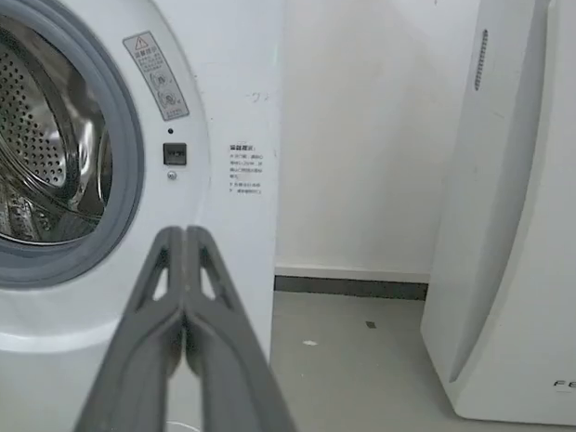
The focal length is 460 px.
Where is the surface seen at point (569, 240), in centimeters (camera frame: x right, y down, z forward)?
(32.6, 2.8, 62.5)

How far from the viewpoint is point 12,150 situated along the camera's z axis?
2.591ft

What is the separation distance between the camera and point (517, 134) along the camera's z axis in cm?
61.6

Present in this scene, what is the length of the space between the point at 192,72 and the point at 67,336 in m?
0.344

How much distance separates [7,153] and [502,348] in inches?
34.73

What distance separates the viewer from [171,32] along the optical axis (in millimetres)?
370

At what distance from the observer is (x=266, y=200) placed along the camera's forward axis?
42.6 cm

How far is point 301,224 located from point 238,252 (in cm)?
56.0

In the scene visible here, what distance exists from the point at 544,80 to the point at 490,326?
1.077 ft

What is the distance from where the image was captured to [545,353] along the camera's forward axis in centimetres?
71.0

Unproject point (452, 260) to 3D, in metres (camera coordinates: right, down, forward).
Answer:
(0.252, 0.070, 0.797)

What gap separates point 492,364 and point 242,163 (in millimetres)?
517

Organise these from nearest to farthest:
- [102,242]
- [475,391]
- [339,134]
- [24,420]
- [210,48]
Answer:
1. [210,48]
2. [102,242]
3. [24,420]
4. [475,391]
5. [339,134]

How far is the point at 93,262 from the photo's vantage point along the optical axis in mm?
468

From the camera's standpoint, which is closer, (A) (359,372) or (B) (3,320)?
(B) (3,320)

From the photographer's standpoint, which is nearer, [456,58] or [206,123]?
[206,123]

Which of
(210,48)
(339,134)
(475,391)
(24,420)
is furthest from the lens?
(339,134)

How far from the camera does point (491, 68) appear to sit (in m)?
0.661

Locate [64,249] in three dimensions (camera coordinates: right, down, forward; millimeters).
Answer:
(-258, 39, 494)

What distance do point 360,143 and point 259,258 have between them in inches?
21.09

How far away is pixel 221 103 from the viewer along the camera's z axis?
15.33 inches

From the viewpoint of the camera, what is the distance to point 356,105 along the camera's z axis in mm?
899
